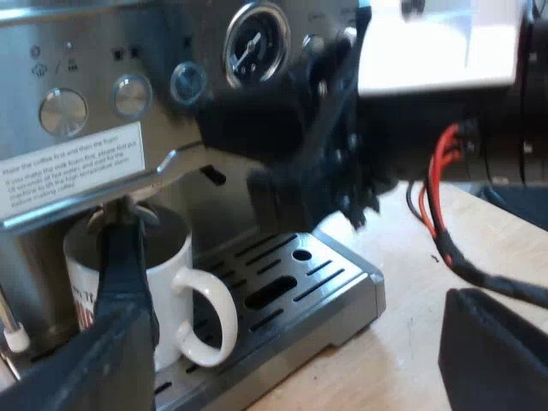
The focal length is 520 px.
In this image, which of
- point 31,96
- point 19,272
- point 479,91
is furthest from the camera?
point 19,272

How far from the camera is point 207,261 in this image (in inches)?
18.75

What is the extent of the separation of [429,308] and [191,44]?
0.391 metres

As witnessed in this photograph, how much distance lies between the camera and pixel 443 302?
21.29 inches

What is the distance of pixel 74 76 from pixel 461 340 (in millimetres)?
175

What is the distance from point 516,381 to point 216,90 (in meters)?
0.208

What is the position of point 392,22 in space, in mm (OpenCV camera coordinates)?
(39, -69, 184)

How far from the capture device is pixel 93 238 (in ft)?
1.119

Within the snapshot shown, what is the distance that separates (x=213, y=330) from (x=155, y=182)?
184 mm

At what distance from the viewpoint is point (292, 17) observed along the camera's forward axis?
27.5cm

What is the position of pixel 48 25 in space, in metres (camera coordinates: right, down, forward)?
(-0.085, -0.071, 0.191)

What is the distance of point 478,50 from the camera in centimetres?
16.7

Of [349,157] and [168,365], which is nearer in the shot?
[349,157]

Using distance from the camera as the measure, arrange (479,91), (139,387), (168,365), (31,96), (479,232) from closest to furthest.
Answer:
1. (139,387)
2. (479,91)
3. (31,96)
4. (168,365)
5. (479,232)

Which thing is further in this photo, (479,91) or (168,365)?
(168,365)

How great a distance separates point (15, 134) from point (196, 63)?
0.283 ft

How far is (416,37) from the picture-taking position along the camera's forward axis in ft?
0.583

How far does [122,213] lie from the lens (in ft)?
0.926

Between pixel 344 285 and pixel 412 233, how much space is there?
0.677 feet

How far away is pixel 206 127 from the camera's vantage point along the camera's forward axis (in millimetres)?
239

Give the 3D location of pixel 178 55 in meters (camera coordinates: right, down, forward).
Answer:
(-0.046, -0.074, 0.236)

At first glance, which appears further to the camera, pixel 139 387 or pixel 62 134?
pixel 62 134

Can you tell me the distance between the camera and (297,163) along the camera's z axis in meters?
0.158
